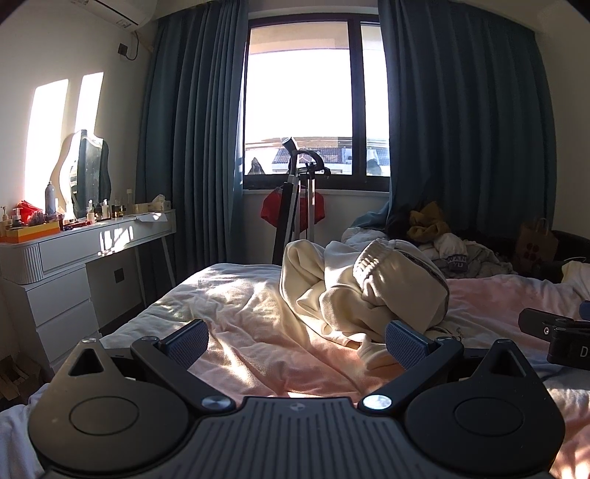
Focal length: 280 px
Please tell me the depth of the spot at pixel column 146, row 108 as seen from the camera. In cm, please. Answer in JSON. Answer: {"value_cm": 156.4}
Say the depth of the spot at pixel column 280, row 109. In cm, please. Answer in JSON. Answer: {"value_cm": 170.3}
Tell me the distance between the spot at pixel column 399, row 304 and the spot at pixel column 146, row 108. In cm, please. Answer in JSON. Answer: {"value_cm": 206.9}
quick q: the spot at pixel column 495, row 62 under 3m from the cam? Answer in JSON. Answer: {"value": true}
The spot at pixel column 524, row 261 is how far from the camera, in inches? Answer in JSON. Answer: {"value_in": 50.6}
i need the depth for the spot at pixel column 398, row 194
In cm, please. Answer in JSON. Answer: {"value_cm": 145.2}
